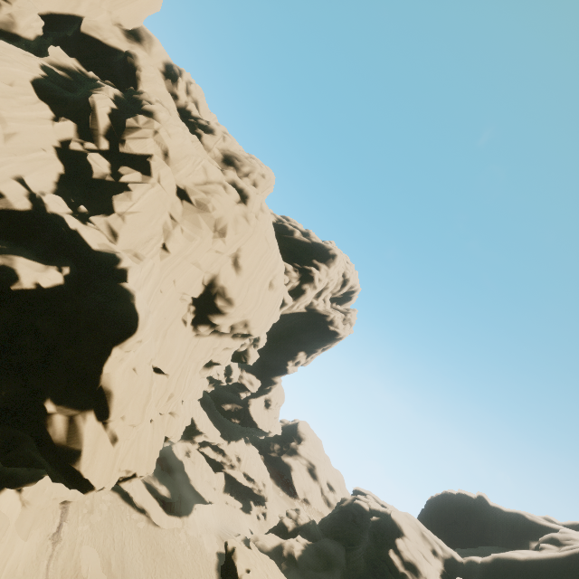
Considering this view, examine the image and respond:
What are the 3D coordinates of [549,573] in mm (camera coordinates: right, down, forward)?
(28890, 31503, 32156)

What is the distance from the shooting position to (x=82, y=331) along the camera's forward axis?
1038 cm

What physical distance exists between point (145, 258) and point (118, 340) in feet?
17.5

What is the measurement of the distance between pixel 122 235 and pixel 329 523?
55.8 metres

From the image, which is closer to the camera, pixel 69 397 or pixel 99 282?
pixel 69 397

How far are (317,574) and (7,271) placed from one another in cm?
4505

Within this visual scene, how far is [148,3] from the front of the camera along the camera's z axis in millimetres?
31391

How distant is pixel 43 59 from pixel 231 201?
16.4 m

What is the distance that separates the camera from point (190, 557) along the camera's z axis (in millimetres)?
33562

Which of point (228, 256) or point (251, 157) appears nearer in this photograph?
point (228, 256)

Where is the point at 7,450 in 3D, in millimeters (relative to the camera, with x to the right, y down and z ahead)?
(-9597, 5500, 9859)

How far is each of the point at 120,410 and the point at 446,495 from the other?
72420 millimetres

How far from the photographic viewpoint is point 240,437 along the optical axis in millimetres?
60219

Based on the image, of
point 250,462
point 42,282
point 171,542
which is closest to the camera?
point 42,282

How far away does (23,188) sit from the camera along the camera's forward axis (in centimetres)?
1170

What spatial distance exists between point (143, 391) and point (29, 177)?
33.7 feet

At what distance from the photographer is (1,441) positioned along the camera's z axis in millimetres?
9414

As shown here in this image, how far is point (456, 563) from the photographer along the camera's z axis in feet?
126

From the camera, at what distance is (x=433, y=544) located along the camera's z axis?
38938mm

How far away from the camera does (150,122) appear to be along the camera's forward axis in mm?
20188

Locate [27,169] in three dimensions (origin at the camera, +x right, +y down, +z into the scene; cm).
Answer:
(-1156, -529, 1277)

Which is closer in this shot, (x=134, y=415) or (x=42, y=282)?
(x=42, y=282)

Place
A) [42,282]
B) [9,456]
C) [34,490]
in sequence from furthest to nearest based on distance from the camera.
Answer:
[34,490] → [9,456] → [42,282]
